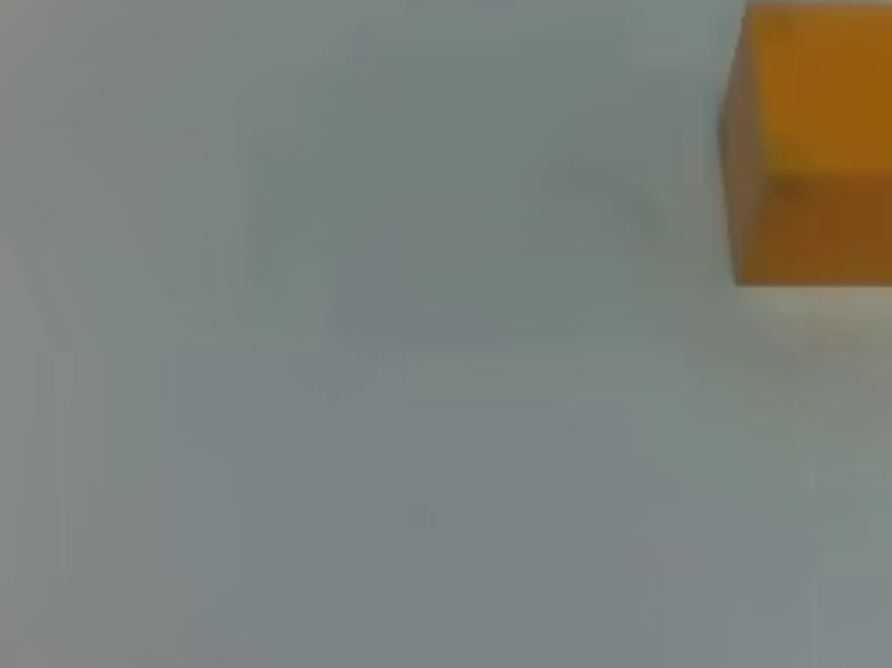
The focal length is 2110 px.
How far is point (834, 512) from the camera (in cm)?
36.6
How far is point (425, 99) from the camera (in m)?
0.413
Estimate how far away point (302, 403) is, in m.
0.368
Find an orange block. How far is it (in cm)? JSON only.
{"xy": [851, 166], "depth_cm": 36.2}
